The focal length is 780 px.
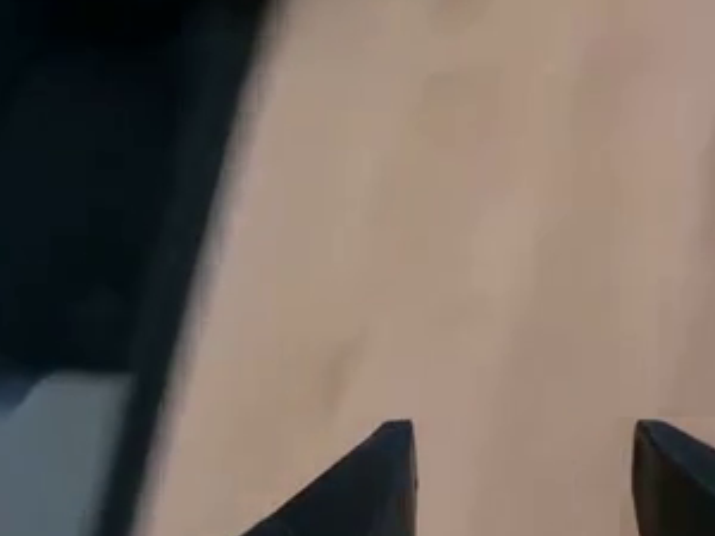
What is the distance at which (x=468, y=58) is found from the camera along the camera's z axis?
23.2cm

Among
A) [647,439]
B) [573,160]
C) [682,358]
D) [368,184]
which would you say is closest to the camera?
[647,439]

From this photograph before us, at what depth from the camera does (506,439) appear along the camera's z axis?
206 mm

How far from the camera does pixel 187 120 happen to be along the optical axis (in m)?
0.27

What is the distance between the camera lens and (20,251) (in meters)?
0.29

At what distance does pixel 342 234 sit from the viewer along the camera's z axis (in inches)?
9.40

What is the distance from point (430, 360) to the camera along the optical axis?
220mm

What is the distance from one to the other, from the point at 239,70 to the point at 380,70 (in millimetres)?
50

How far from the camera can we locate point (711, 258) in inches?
7.57

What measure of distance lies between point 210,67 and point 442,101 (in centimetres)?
8.3

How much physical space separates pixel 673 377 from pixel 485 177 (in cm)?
7.7

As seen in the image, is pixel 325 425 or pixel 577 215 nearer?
pixel 577 215

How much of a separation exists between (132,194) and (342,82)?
0.08 metres

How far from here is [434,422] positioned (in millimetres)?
216

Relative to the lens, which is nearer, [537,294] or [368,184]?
[537,294]

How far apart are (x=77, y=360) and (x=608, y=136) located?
18.7cm

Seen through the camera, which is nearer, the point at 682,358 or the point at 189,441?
the point at 682,358

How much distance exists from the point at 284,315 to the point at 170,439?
55mm

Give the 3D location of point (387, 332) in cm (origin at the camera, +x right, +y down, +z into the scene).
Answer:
(0.9, 1.9, 22.7)

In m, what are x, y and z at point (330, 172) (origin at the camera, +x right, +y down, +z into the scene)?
(-0.008, -0.029, 0.244)

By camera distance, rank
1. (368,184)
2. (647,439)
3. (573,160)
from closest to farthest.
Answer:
(647,439) → (573,160) → (368,184)

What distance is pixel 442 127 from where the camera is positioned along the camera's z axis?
0.23m

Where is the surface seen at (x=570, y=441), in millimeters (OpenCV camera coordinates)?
(57, 46, 199)
